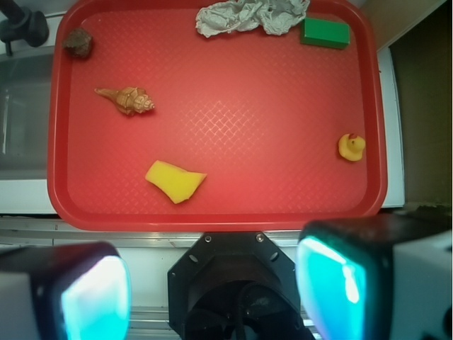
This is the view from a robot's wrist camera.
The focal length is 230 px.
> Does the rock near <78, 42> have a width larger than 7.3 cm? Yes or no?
no
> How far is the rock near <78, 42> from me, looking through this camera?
Roughly 26.8 cm.
